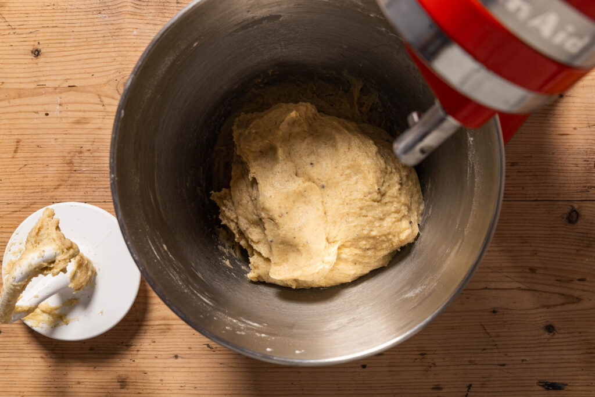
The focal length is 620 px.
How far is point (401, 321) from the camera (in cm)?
37.6
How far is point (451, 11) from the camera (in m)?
0.274
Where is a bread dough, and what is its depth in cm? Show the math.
Location: (317, 197)
Edge pixels: (233, 165), (417, 233)
Span in pixels = √((417 - 233)² + (233 - 165)²) = 196 px
True span ≈ 13.7 cm
Distance from the camera = focal length · true span / span in pixels = 620 · 13.7 / 196 = 43.3 cm
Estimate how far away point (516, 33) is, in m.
0.267
